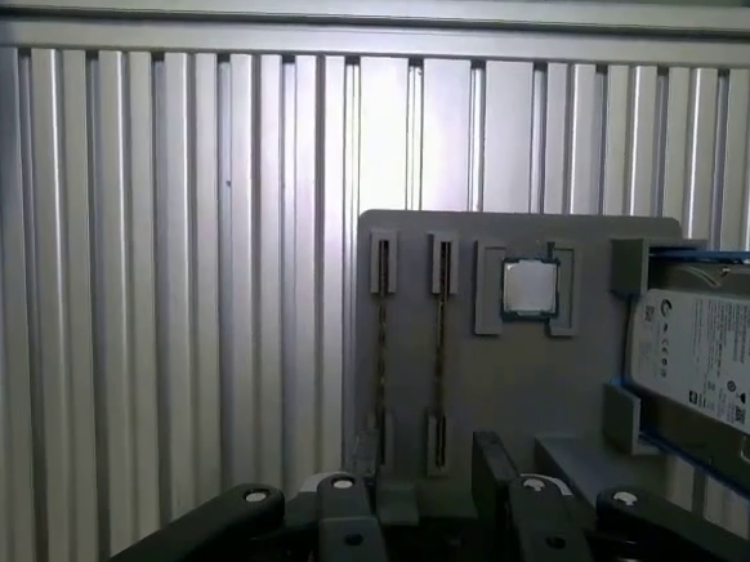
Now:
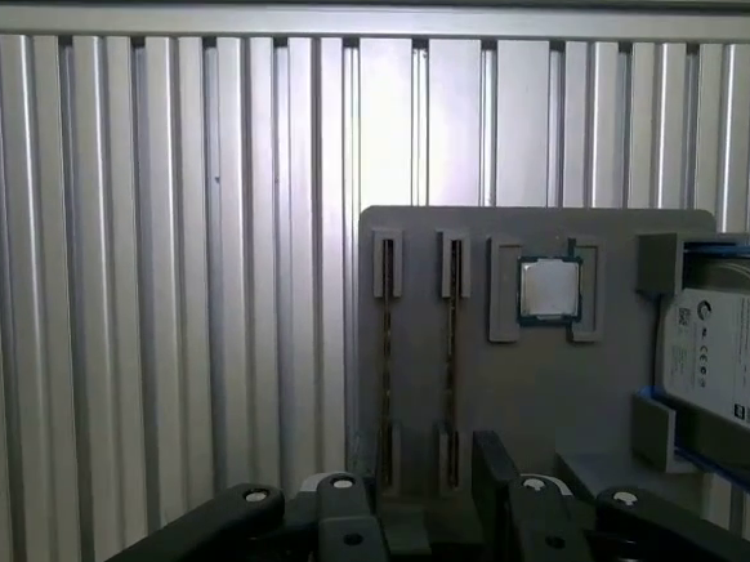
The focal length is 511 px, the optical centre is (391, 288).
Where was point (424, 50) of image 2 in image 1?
[419, 69]
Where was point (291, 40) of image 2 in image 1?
[298, 57]
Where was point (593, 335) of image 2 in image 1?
[569, 330]
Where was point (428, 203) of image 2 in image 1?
[421, 207]
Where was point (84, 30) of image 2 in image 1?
[109, 45]
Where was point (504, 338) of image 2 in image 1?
[488, 331]
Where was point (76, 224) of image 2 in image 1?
[98, 223]
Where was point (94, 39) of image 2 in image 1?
[118, 54]
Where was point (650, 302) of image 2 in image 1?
[622, 301]
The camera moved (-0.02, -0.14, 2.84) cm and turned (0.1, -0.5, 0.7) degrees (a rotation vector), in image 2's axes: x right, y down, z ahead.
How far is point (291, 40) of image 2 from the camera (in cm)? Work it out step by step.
Match in image 1: (298, 57)
Lens distortion: small
Corrected for the turn = (298, 57) rotated by (-0.1, 0.5, -0.7) degrees = (300, 60)
Disparity in y = 60 − 40 = 20 px
Pixels from centre = 60 − 288 = -228 px
Depth = (focal length × move down − pixels from centre × move ahead) ÷ disparity = (511 × (-0.14) − (-228) × 2.84) ÷ 20 = (-71.54 − (-647.52)) ÷ 20 = 575.98 ÷ 20 = 28.8 cm
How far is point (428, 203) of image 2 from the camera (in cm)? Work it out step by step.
Match in image 1: (421, 207)
Lens distortion: small
Corrected for the turn = (421, 207) rotated by (-0.1, 0.5, -0.7) degrees = (424, 207)
Disparity in x = 424 − 428 = -4 px, too small to triangulate
Estimated depth ≈ 29.2 cm
